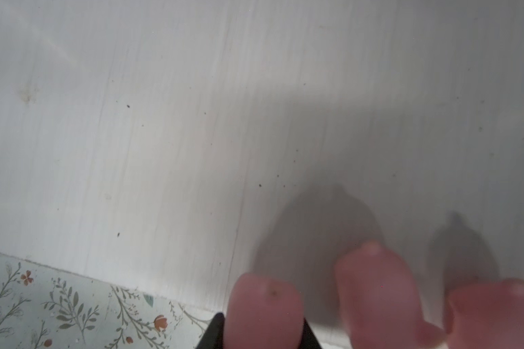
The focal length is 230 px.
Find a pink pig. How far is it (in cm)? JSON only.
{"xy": [381, 313], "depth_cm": 8.8}
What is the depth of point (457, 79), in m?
0.108
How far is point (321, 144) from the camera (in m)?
0.114
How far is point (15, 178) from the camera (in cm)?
13.3
